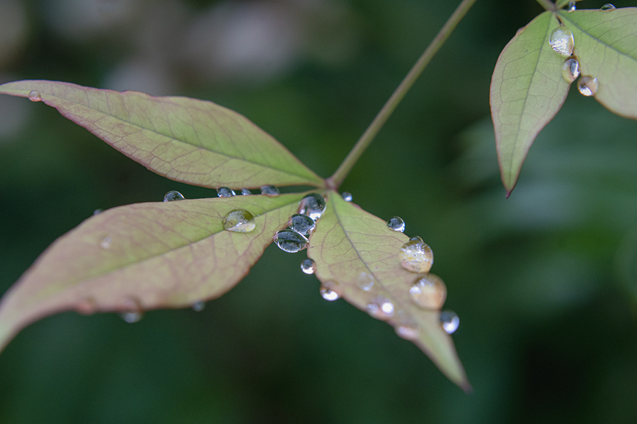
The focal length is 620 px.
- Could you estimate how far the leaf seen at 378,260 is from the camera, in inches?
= 3.5
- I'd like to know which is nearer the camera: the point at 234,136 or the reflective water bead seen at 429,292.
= reflective water bead seen at 429,292
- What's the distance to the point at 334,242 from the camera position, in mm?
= 94
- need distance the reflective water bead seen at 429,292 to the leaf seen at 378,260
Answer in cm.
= 1.1
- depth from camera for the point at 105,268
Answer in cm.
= 7.5
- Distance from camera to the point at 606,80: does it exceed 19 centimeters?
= No
